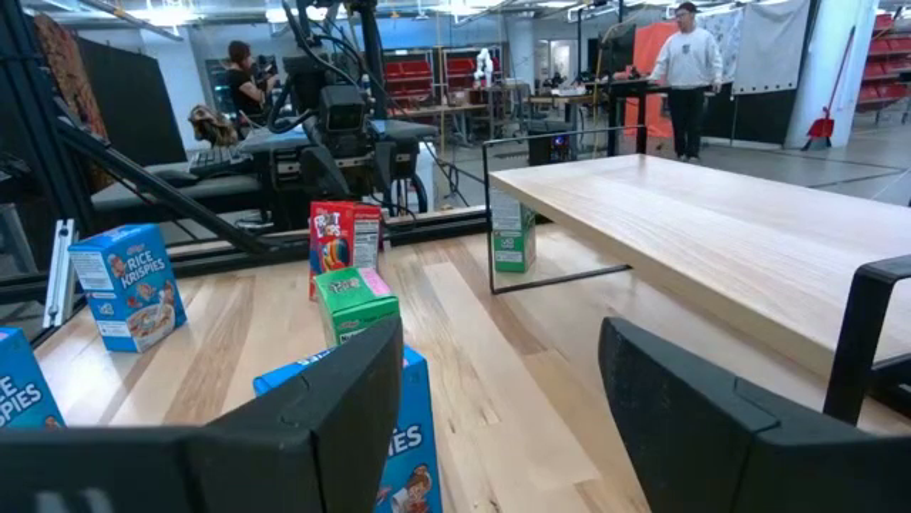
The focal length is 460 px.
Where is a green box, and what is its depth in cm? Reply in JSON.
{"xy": [359, 301], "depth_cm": 29.5}
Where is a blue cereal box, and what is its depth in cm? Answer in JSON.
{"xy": [121, 262], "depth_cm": 45.8}
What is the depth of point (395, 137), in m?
0.604
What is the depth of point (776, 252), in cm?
24.5
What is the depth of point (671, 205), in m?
0.341
